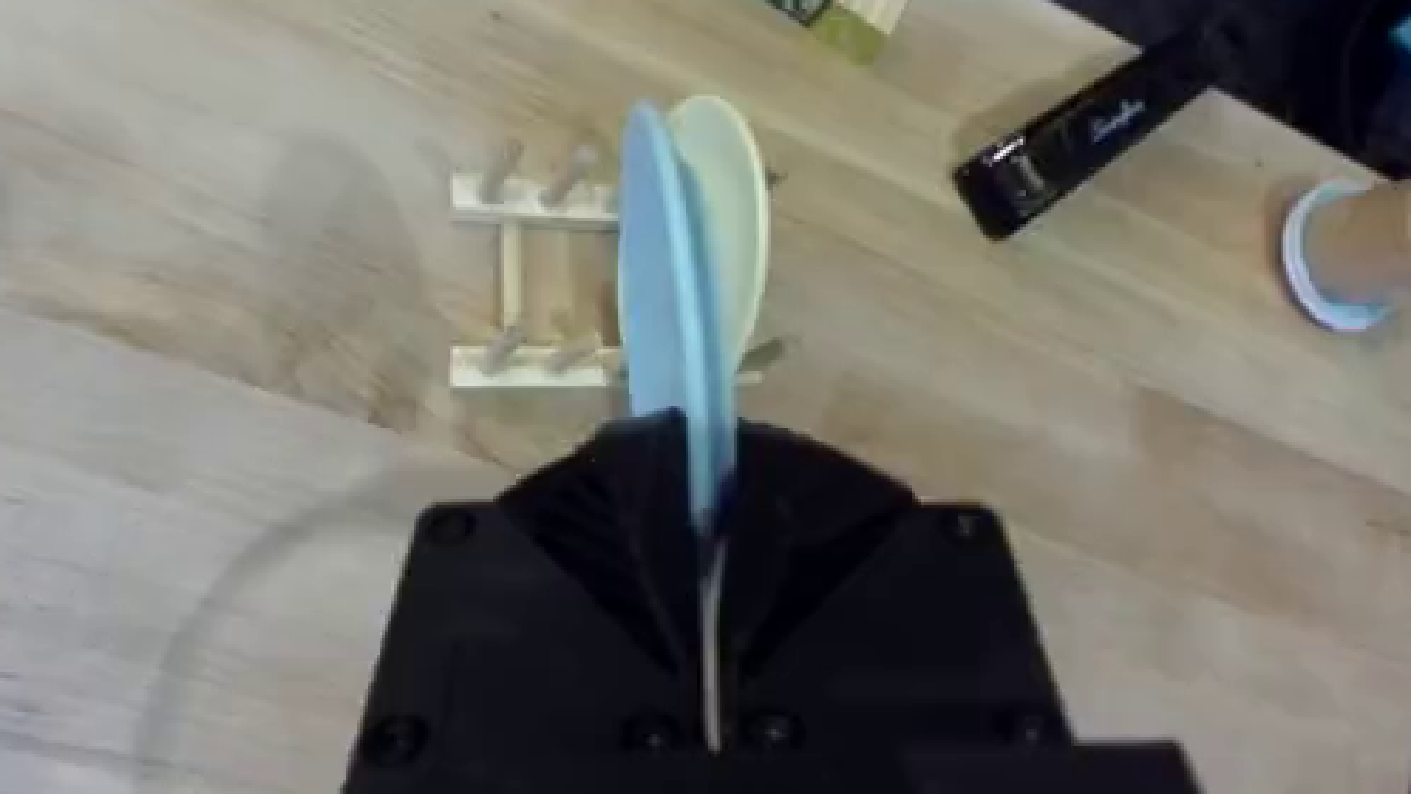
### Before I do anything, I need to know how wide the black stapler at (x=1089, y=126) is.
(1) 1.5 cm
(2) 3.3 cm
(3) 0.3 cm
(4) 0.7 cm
(2)

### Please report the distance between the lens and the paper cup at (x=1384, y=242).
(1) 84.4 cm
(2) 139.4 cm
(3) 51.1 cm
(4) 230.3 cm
(3)

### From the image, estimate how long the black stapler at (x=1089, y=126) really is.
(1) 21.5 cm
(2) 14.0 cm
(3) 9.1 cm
(2)

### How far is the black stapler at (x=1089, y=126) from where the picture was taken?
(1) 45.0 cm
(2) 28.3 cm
(1)

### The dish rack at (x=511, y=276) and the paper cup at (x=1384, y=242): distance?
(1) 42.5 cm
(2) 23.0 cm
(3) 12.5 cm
(1)

